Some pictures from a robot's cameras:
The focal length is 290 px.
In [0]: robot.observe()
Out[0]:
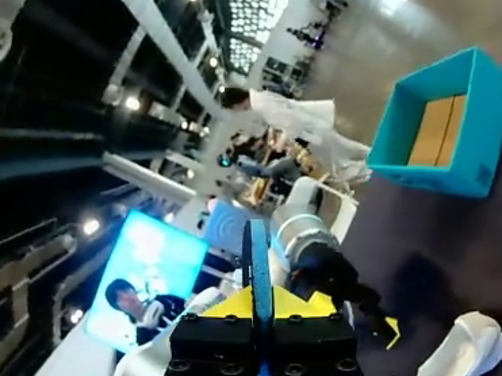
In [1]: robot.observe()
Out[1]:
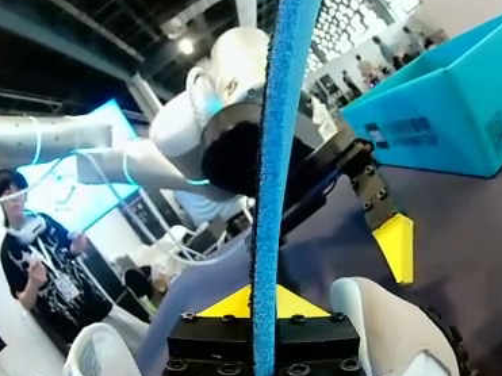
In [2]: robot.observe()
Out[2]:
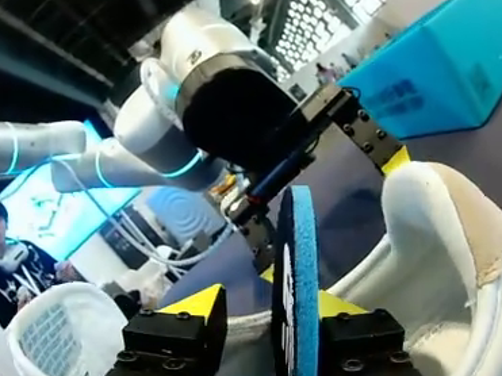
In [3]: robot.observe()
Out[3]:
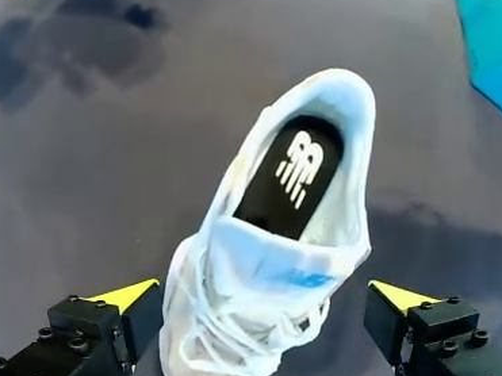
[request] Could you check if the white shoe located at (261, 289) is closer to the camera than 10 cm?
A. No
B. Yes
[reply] A.
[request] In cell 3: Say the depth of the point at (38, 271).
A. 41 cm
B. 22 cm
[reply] B.
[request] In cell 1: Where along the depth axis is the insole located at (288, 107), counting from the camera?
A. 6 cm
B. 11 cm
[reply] A.
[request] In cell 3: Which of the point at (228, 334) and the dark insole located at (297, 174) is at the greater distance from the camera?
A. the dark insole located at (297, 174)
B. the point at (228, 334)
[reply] A.
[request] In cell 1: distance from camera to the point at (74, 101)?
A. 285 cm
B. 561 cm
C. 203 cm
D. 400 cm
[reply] B.
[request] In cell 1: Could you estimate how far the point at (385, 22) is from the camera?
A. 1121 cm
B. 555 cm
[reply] B.
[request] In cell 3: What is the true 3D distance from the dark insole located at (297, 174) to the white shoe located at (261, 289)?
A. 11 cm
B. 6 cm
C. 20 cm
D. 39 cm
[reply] A.
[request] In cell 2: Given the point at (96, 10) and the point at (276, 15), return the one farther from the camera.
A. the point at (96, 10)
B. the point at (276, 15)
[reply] B.
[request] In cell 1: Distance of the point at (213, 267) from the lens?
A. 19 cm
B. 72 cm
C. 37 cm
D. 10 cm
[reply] B.
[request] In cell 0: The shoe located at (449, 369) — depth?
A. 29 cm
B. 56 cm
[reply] A.
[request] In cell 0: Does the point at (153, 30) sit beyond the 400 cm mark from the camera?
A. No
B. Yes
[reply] B.
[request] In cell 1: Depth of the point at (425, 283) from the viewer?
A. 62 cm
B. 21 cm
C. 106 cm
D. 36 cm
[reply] B.
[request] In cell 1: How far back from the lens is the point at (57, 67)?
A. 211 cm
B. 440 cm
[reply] B.
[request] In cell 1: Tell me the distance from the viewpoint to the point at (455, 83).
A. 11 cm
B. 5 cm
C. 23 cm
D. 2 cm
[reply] C.
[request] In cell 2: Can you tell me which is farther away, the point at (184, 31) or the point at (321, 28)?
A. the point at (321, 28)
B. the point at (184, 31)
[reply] A.
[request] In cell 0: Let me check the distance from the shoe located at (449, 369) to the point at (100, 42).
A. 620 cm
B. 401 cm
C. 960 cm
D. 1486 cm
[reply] A.
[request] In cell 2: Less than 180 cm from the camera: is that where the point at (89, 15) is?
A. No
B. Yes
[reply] A.
